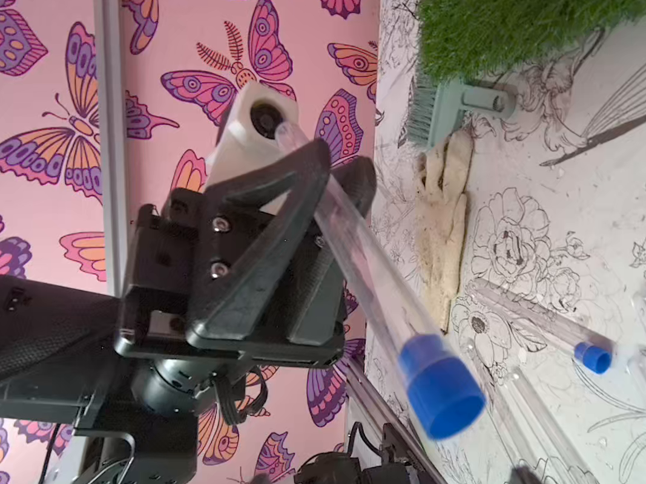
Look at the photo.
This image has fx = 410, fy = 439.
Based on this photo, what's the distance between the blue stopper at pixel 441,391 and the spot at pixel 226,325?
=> 0.102 m
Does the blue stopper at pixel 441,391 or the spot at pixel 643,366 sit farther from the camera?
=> the spot at pixel 643,366
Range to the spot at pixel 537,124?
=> 0.311 m
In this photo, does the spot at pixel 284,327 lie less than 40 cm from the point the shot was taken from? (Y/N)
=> Y
